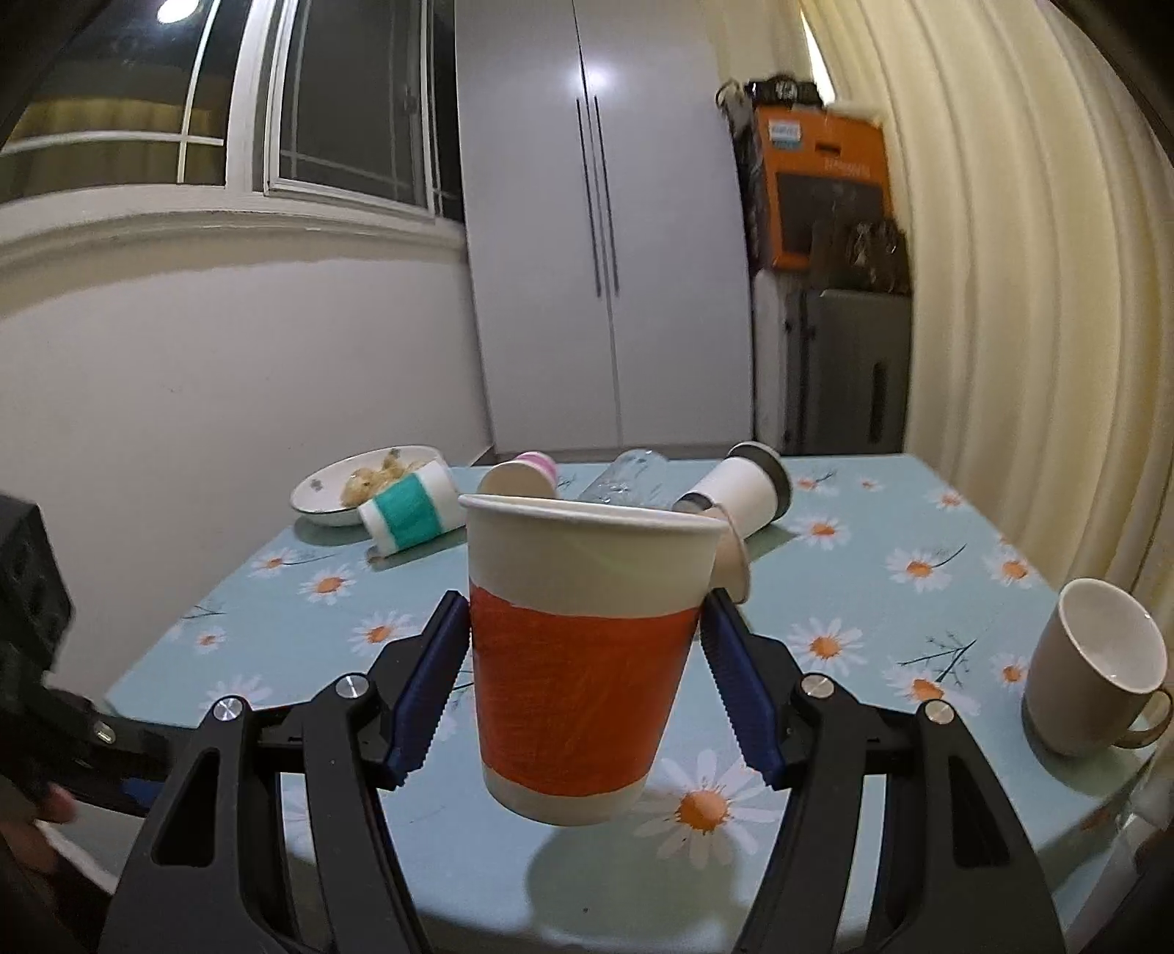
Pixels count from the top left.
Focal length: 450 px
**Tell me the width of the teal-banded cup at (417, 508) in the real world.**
I'd put it at 6.1 cm.

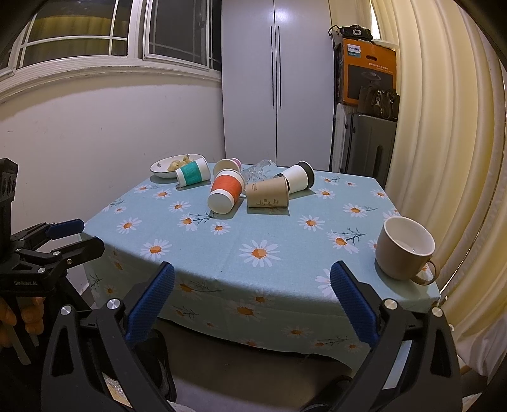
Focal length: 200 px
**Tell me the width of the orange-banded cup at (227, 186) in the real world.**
I'd put it at 6.3 cm.

